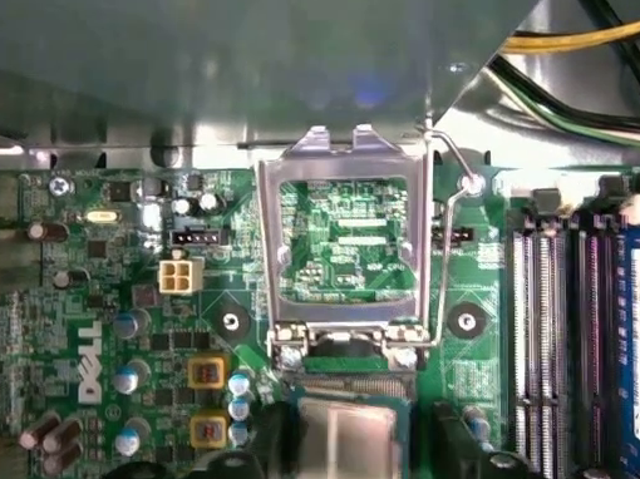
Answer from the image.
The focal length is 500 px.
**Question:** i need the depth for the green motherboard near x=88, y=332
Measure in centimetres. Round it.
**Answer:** 16

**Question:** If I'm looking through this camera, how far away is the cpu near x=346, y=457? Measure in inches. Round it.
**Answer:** 6

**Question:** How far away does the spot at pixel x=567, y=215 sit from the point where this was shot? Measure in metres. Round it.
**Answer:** 0.14

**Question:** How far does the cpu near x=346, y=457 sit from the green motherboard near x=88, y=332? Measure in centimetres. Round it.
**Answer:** 9

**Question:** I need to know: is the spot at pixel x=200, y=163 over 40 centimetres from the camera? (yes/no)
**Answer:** no

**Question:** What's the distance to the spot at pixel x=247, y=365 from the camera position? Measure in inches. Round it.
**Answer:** 6

